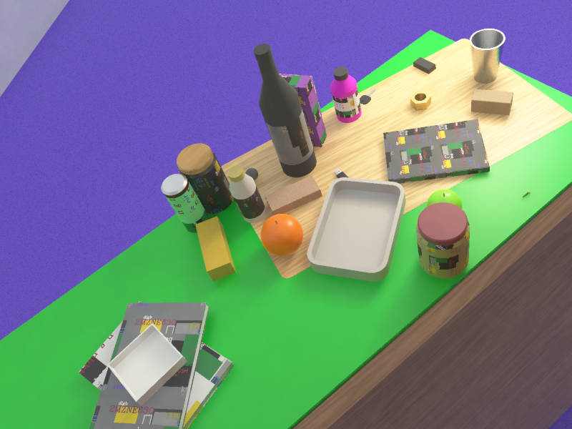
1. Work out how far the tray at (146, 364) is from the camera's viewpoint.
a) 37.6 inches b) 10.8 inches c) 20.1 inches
a
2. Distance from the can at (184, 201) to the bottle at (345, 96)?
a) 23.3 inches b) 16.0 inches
b
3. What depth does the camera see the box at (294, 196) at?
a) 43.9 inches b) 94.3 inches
a
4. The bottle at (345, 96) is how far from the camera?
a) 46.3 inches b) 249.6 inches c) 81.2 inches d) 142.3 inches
a
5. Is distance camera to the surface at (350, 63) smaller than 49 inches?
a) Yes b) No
b
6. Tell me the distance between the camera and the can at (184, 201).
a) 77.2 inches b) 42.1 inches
b
